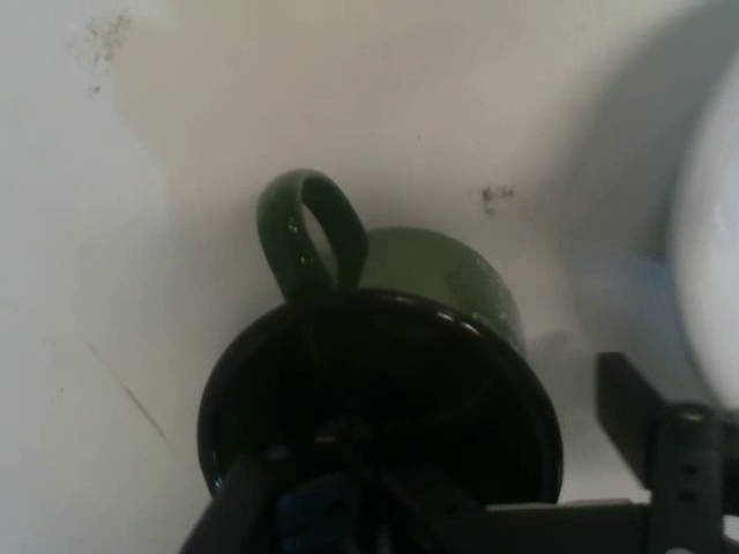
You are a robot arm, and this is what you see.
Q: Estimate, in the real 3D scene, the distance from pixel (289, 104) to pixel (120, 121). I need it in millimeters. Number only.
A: 56
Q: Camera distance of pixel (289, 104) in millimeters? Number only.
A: 219
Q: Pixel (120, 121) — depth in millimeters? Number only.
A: 227
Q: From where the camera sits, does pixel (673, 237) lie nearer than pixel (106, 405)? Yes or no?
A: Yes
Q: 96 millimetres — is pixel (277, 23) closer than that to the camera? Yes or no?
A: No
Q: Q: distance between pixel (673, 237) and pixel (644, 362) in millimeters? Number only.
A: 45
